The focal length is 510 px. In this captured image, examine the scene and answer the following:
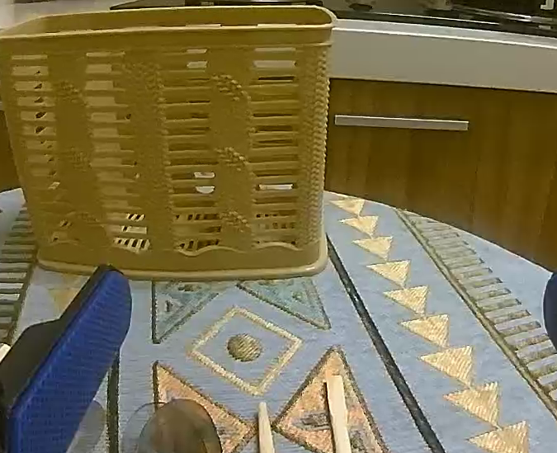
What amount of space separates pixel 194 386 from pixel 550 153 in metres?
0.486

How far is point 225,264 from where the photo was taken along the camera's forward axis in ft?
0.982

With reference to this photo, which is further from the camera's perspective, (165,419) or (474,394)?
(474,394)

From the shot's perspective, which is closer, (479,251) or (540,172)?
(479,251)

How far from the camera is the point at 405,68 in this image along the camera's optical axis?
476 mm

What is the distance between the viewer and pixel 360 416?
0.216m

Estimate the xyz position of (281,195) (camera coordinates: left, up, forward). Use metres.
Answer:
(-0.002, 0.017, 0.278)

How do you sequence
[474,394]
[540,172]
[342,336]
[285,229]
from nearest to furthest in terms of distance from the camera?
[474,394] < [342,336] < [285,229] < [540,172]

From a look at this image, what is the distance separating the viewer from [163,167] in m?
0.263

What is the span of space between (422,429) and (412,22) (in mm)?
467

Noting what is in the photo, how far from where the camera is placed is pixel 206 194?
0.898 feet

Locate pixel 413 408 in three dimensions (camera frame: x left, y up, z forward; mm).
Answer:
(-59, -85, 217)

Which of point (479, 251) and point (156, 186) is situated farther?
point (479, 251)

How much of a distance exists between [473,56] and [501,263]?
0.257 meters

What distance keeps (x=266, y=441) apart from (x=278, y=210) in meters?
0.128

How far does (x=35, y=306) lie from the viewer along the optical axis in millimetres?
274

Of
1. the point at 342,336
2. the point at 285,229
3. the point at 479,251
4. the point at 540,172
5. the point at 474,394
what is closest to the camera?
the point at 474,394

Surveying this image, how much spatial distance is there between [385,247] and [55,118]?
21.8 cm

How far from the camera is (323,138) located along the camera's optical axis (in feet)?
0.864

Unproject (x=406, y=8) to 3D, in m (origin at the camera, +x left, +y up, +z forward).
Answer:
(-0.160, 0.275, 0.586)

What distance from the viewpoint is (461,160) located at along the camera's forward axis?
535mm

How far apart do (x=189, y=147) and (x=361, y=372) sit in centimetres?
14.2

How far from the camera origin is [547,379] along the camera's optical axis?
0.221 metres
